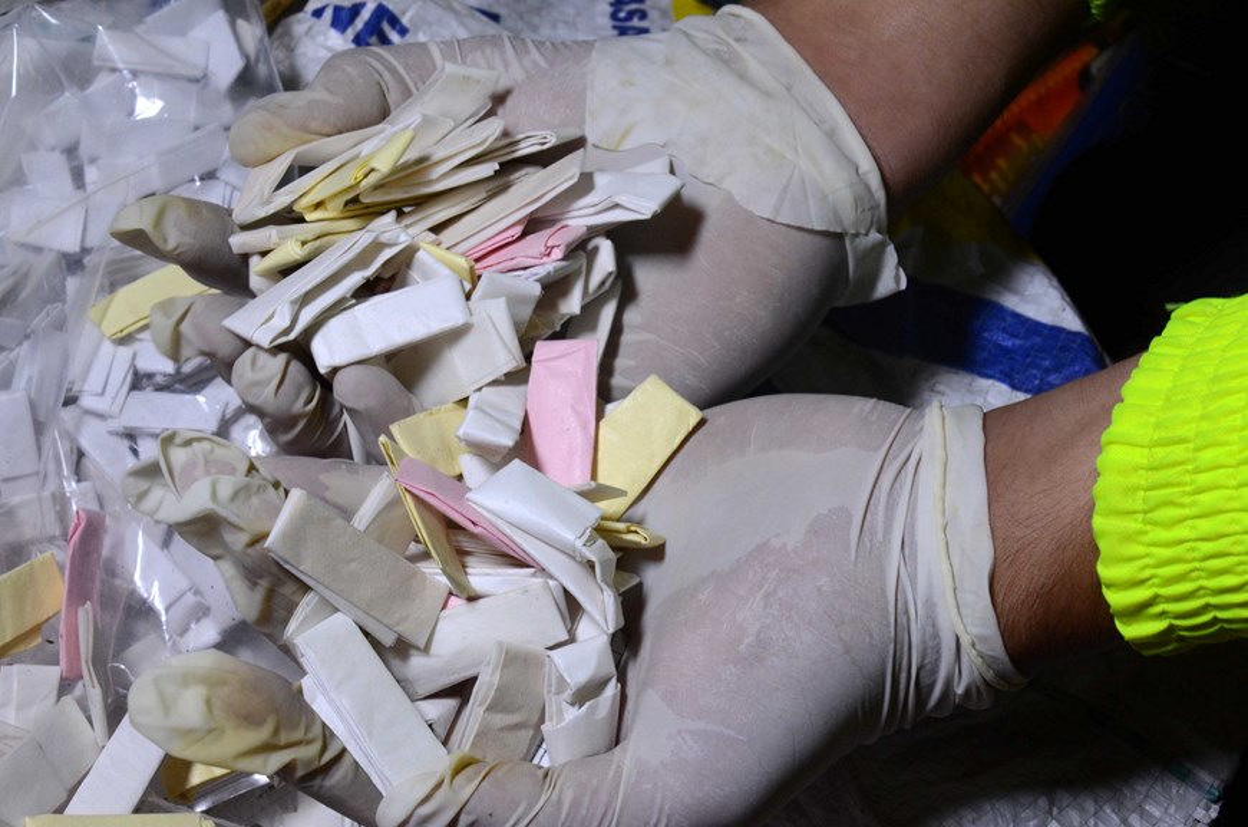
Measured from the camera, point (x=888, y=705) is 42 centimeters away.
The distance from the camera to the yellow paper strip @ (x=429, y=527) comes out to 43 centimeters.
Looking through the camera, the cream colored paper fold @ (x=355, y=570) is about 41 centimeters away.
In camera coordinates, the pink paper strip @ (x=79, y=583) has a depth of 47 centimeters.
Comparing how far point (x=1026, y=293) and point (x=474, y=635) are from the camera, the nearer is point (x=474, y=635).
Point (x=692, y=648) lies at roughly 42 centimeters from the camera.
